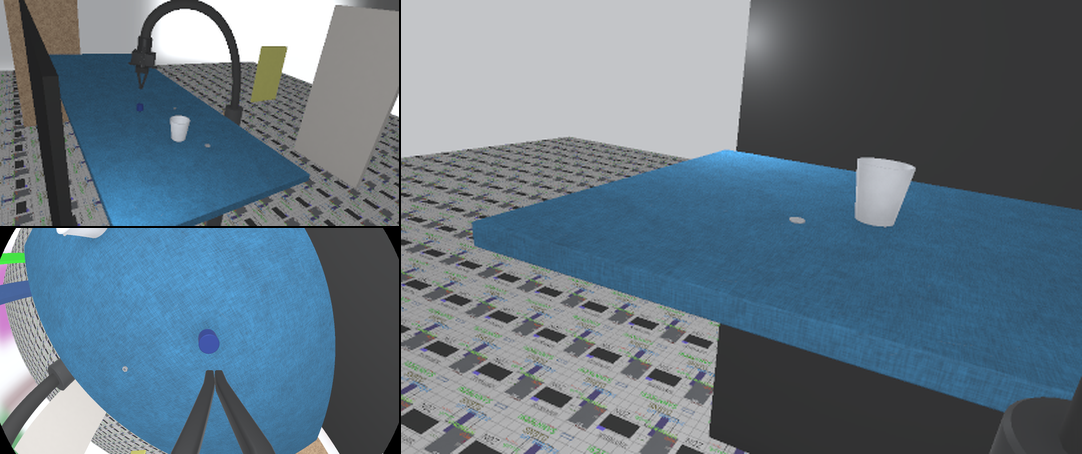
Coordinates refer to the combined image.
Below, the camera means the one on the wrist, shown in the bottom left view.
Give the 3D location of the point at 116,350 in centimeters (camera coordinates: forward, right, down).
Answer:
(21.8, -15.7, 1.9)

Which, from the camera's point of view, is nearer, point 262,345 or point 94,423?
point 262,345

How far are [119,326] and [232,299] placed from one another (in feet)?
0.633

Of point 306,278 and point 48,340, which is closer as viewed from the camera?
point 306,278

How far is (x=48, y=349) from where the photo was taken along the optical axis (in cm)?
119.6

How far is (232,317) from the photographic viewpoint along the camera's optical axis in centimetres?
20.5

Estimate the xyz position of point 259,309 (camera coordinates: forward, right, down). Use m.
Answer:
(0.201, 0.097, -0.052)

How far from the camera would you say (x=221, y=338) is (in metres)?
0.216

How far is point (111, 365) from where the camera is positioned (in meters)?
0.229

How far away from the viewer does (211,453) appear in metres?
0.372

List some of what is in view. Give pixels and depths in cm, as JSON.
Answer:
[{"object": "nut", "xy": [125, 369], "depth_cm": 23.0}, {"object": "cylinder", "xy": [207, 341], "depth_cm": 18.6}]

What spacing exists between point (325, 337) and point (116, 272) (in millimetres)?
457

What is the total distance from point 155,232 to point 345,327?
0.541 m

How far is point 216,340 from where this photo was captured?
18.5 centimetres

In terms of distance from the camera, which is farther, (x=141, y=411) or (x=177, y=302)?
(x=141, y=411)

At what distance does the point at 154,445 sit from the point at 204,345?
1.373 feet

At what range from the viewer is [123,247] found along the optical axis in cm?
15.6

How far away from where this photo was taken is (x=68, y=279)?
0.160m
